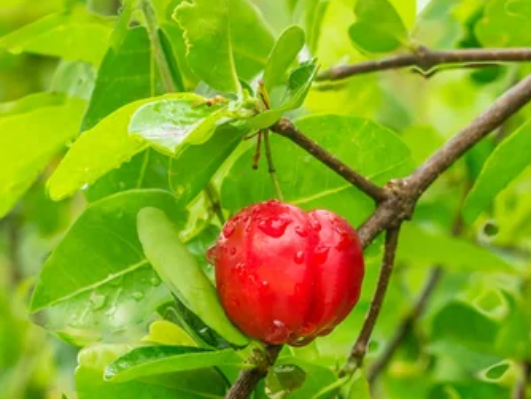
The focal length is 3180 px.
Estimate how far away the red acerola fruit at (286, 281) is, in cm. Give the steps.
Edges: (209, 261), (363, 261)
True size ≈ 2.3 cm
Apparent size = 363 − 209 = 154 px
Depth = focal length × true size / apparent size = 3180 × 2.3 / 154 = 47.5 cm
